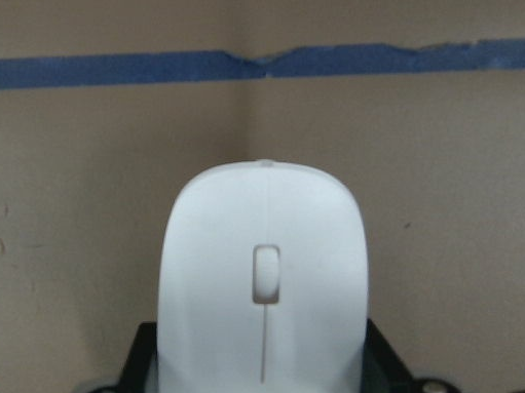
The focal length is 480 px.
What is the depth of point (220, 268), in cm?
13.0
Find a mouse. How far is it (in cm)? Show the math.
Location: (263, 301)
Edge pixels: (159, 289), (367, 289)
Span in the image = 367 - 159 = 208 px
True span ≈ 5.7 cm
Distance from the camera = focal length * true span / span in the image = 480 * 5.7 / 208 = 13.2 cm
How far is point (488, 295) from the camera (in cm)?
18.2
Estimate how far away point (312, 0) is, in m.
0.156
